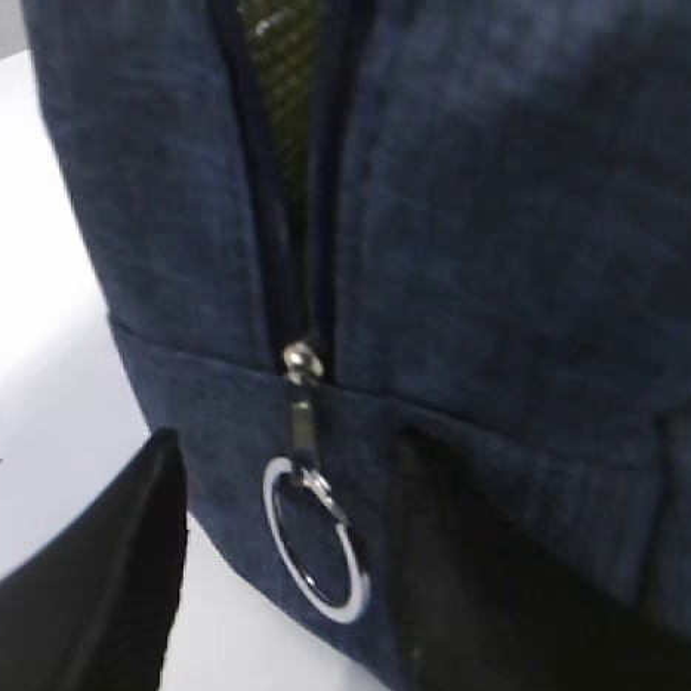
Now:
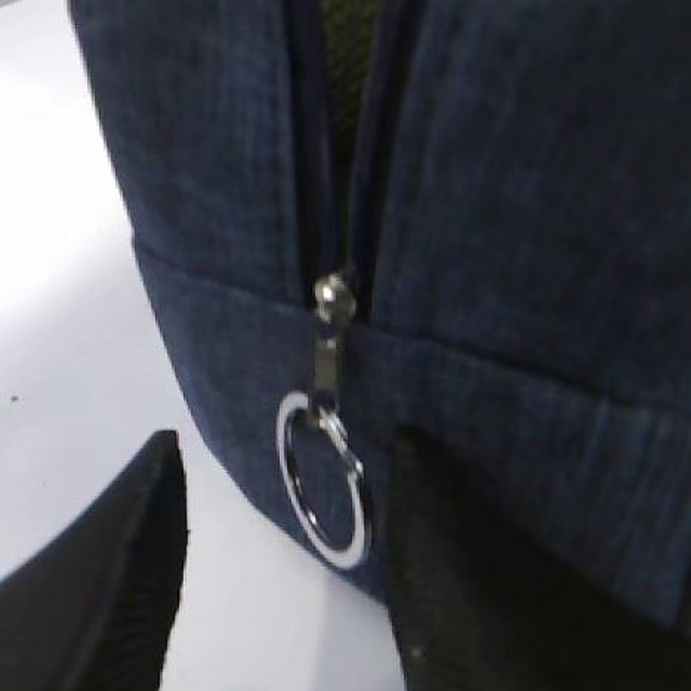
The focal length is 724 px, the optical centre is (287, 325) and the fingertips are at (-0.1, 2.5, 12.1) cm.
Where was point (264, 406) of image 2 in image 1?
[239, 466]
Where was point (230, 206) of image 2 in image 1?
[200, 285]
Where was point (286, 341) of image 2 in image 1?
[261, 405]
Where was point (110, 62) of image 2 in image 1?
[84, 161]
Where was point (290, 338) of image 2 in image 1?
[265, 402]
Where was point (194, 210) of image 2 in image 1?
[167, 290]
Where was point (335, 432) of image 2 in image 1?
[319, 488]
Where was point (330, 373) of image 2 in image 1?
[307, 432]
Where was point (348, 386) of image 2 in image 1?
[324, 444]
